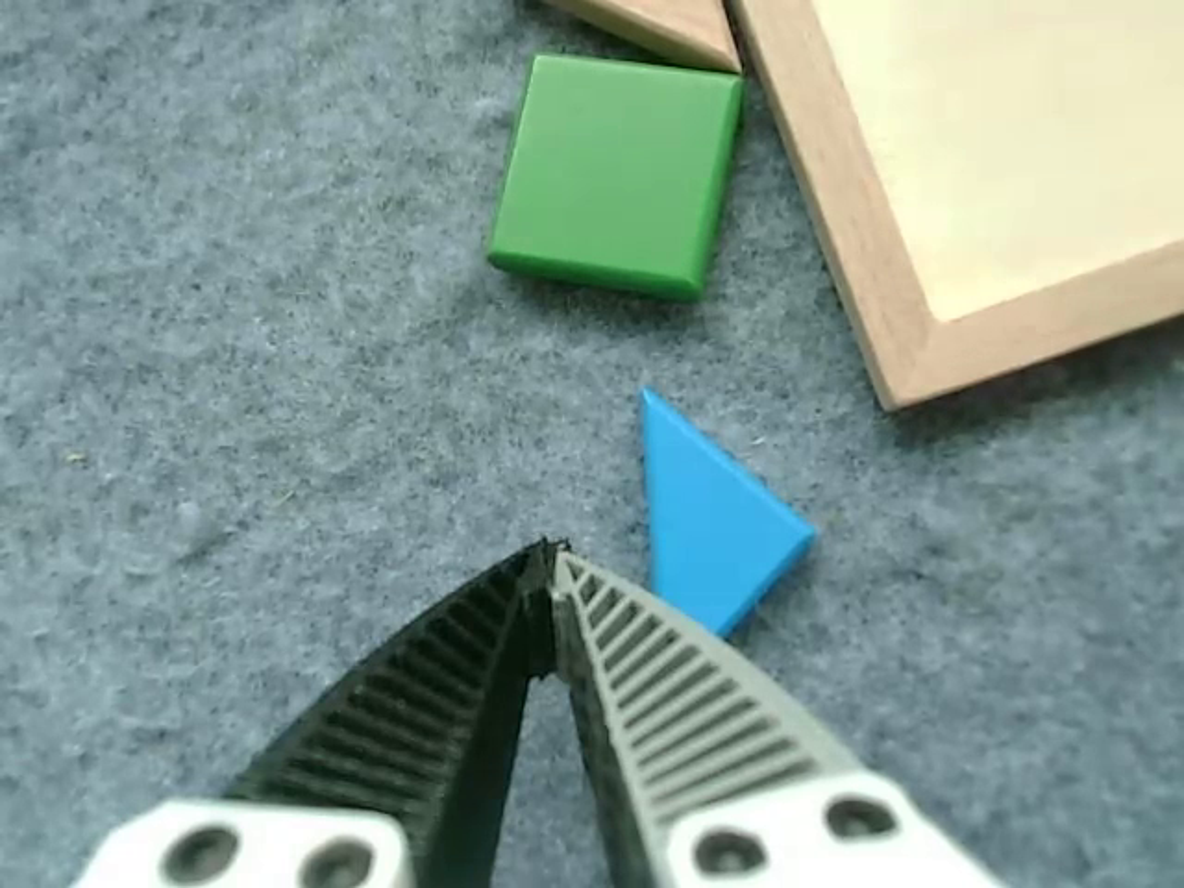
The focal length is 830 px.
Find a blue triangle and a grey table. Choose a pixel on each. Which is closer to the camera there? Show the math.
Blue triangle: at (713, 520), depth ≈ 12.6 cm
Grey table: at (224, 370), depth ≈ 15.2 cm
Comparison: 12.6 < 15.2
Answer: blue triangle
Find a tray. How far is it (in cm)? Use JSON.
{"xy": [851, 278], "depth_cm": 12.6}
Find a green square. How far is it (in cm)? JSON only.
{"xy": [620, 171], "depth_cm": 13.2}
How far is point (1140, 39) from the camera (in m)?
0.127
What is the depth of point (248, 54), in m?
0.156
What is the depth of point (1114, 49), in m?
0.128
